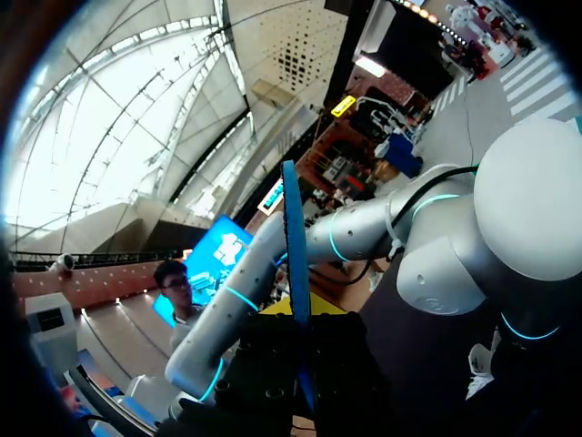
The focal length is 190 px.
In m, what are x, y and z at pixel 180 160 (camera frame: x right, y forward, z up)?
(-3.479, 4.394, 1.790)

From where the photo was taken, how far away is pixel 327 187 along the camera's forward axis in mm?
6101

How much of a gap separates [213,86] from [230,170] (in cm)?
304.3

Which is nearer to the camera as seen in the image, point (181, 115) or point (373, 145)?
point (181, 115)

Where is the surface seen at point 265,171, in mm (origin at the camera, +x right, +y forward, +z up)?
(-1404, 6874, 1955)

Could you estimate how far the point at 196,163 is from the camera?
502.5 cm

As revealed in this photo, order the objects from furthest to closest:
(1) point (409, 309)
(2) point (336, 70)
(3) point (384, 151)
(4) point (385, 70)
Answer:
(2) point (336, 70) > (4) point (385, 70) > (3) point (384, 151) > (1) point (409, 309)

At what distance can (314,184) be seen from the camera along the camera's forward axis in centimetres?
614.3

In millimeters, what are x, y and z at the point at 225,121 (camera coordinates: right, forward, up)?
(-2394, 4957, 3159)

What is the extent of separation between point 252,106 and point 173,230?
4755mm

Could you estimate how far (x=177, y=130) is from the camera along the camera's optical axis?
3.643 m

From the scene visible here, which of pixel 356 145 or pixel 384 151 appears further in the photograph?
pixel 356 145

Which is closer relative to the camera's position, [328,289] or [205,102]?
[328,289]

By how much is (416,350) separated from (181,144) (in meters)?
5.741

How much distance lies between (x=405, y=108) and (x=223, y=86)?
537.9 cm

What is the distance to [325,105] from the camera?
605.0cm

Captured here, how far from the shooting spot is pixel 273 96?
5140 millimetres

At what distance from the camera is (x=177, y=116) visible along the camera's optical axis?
333.0cm

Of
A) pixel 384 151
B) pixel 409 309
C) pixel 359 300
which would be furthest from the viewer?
pixel 384 151

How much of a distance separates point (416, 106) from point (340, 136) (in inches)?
113.59

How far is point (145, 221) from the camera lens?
4.015 metres

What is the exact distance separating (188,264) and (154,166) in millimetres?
4161

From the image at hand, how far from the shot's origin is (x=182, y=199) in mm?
5113
